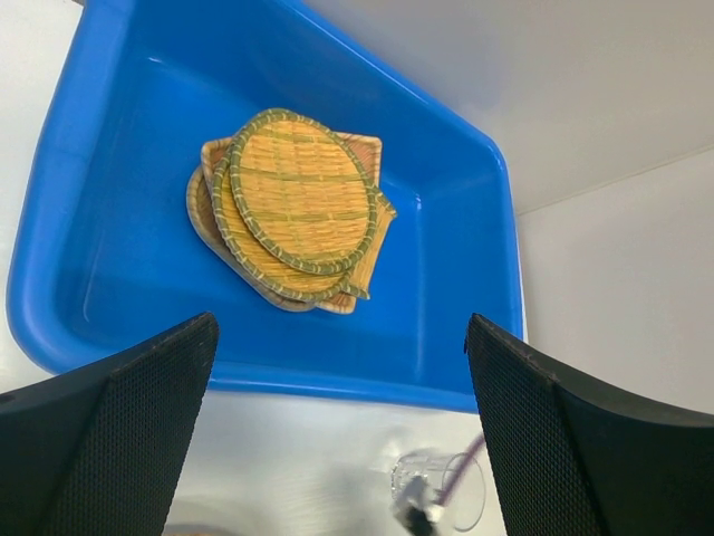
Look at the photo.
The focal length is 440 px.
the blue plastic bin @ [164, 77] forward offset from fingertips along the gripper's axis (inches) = 14.6
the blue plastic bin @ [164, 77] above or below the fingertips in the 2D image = above
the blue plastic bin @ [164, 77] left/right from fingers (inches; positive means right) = -8.0
